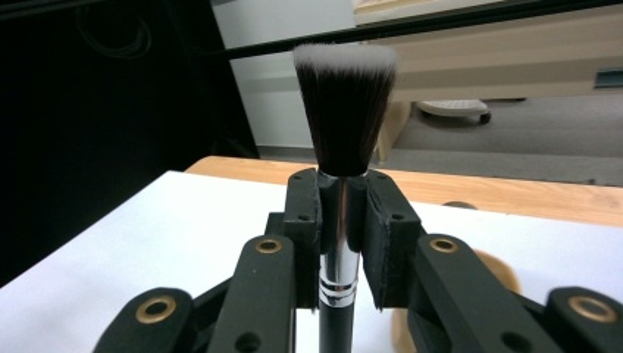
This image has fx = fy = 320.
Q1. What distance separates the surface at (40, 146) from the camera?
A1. 1114 millimetres.

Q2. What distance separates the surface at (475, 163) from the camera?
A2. 1482 millimetres.

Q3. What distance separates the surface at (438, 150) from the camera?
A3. 1640 millimetres.

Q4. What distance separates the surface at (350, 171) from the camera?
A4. 84 millimetres.

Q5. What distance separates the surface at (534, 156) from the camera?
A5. 1420 millimetres.

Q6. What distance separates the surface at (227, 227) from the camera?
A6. 454 millimetres.

